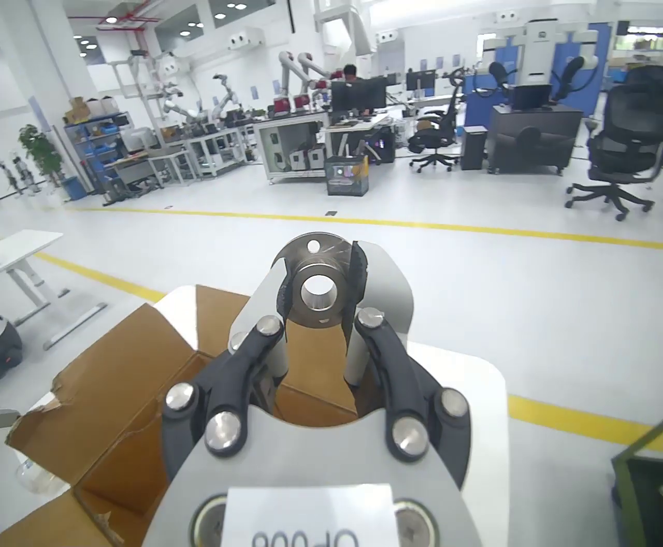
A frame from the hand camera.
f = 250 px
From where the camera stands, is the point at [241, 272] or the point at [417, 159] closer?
The point at [241, 272], I think.

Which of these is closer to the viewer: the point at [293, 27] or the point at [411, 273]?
The point at [411, 273], it seems.

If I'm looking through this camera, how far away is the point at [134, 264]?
Maybe 2.38 m.

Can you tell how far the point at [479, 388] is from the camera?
I'd say 0.45 m.

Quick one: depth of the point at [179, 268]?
2.19 m from the camera.

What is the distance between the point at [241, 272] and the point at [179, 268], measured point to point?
They're about 0.65 m apart.

